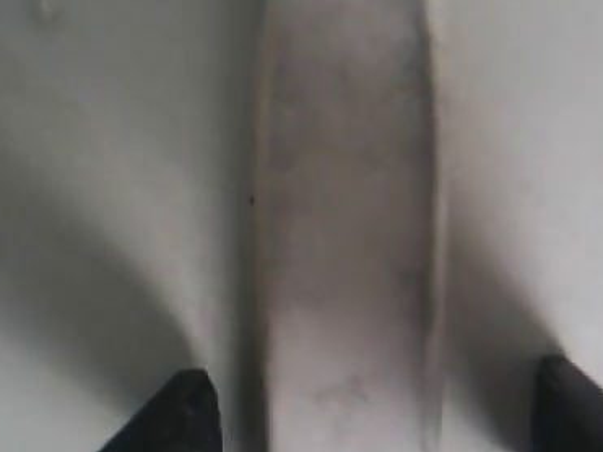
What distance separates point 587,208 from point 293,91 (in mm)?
43

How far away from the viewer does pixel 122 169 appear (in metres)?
0.11

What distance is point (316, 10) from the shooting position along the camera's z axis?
0.10m

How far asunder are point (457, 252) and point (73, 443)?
0.07 m

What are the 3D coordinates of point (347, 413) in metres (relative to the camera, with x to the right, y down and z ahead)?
(0.006, 0.026, 0.114)

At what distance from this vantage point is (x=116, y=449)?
0.10m

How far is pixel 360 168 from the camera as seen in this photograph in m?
0.10

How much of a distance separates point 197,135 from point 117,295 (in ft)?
0.09

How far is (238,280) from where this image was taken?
118 millimetres

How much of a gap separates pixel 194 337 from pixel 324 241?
0.03 metres

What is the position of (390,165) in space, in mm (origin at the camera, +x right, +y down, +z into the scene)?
(11, -8, 100)

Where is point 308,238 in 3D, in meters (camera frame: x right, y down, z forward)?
(0.001, 0.002, 0.105)

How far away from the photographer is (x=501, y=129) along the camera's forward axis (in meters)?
0.10

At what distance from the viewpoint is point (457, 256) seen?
112 mm

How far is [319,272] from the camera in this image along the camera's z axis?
0.11 m

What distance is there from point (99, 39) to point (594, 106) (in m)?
0.07

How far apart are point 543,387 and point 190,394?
0.154 feet

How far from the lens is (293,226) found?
0.345 ft
